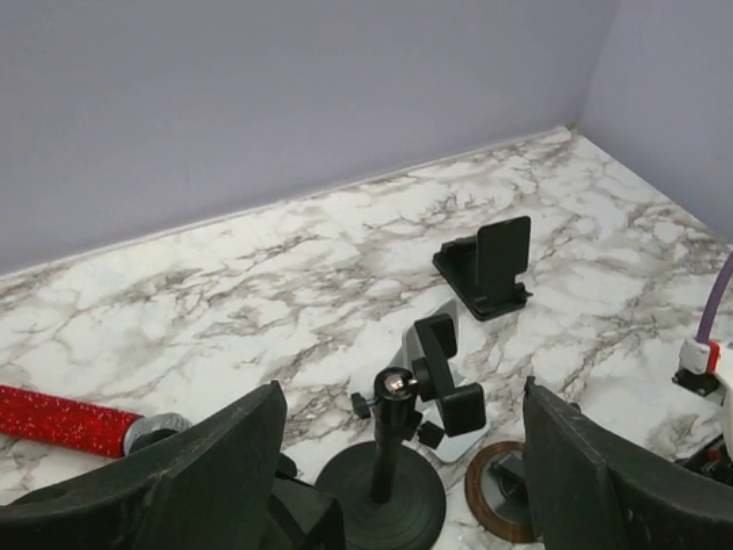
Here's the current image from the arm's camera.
How far apart are the fingertips and the red glitter tube at pixel (19, 413)?
Roughly 0.432 metres.
